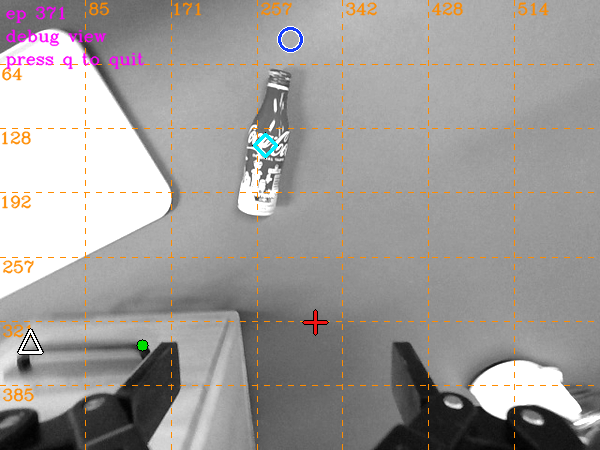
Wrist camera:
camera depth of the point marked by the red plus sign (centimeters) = 59.1
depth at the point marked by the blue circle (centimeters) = 46.0
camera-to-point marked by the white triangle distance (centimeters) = 52.1
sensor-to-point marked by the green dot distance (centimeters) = 46.5
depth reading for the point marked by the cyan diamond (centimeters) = 44.9
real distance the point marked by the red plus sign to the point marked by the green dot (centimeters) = 26.0
